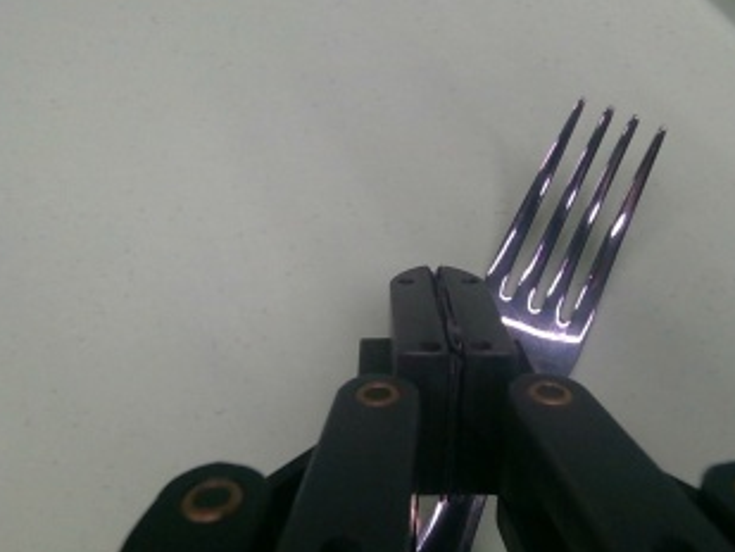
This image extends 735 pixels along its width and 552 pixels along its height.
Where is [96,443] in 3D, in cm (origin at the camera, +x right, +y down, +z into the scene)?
(-5.9, 3.7, 11.5)

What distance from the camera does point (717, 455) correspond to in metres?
0.103

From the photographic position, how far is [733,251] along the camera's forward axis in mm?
114

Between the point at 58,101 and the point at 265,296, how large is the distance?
3.19 inches

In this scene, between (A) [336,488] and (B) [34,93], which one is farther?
(B) [34,93]

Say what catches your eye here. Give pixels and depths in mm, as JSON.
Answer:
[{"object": "fork", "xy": [569, 248], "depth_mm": 117}]

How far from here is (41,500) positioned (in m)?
0.113

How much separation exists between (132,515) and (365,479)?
0.263 feet

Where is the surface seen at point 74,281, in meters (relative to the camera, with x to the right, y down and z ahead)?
(-0.069, 0.001, 0.125)

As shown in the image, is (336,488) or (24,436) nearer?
(336,488)

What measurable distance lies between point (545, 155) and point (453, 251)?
0.033 metres

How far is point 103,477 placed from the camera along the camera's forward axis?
4.45 inches

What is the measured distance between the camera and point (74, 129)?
138 mm

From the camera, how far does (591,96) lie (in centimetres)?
12.7

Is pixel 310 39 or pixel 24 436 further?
pixel 310 39

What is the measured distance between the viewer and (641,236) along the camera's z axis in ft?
0.383

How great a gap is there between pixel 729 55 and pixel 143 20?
15.6cm

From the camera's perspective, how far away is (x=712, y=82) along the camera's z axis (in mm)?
125
